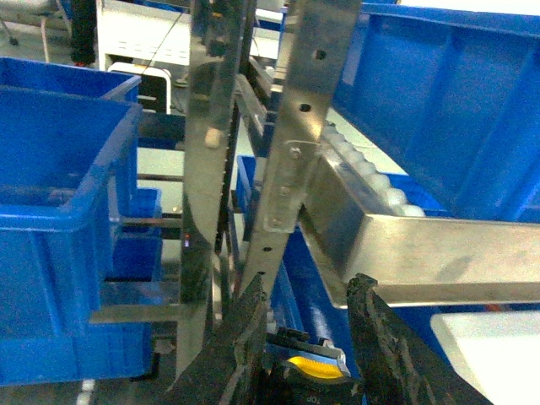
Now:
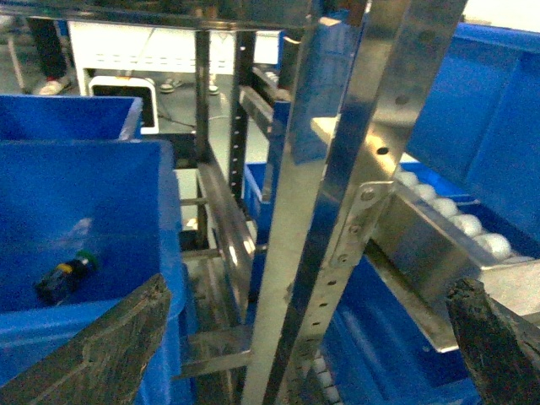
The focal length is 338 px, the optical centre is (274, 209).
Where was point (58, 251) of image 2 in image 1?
[24, 196]
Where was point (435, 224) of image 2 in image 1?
[343, 180]
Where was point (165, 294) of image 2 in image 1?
on the gripper
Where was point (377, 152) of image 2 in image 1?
[300, 109]
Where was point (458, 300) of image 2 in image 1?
on the gripper
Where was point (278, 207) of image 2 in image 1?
[189, 141]
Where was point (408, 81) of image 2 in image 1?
[324, 36]
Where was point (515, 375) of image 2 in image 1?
on the gripper
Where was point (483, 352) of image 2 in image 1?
on the gripper
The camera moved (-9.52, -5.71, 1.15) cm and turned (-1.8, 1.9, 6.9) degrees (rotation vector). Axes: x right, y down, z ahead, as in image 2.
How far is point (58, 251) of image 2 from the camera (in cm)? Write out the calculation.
Match in image 1: (24, 196)
Lens distortion: small
With the camera's turn undone = (24, 196) rotated by (1.8, -1.9, -6.9) degrees = (6, 217)
Parallax in x = 6 - 58 = -52 px
Pixels from centre = 6 - 274 = -268 px
Depth = (focal length * move right - pixels from centre * move ahead) / parallax = (338 * (-9.52) - (-268) * 1.15) / (-52) = (-3217.76 - (-308.2)) / (-52) = -2909.56 / (-52) = 56.0 cm
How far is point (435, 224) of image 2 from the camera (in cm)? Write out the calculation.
Match in image 1: (343, 180)
Lens distortion: small
With the camera's turn undone = (343, 180) rotated by (1.8, -1.9, -6.9) degrees = (327, 162)
Parallax in x = 327 - 435 = -108 px
Pixels from centre = 327 - 274 = 53 px
Depth = (focal length * move right - pixels from centre * move ahead) / parallax = (338 * (-9.52) - 53 * 1.15) / (-108) = (-3217.76 - 60.95) / (-108) = -3278.71 / (-108) = 30.4 cm
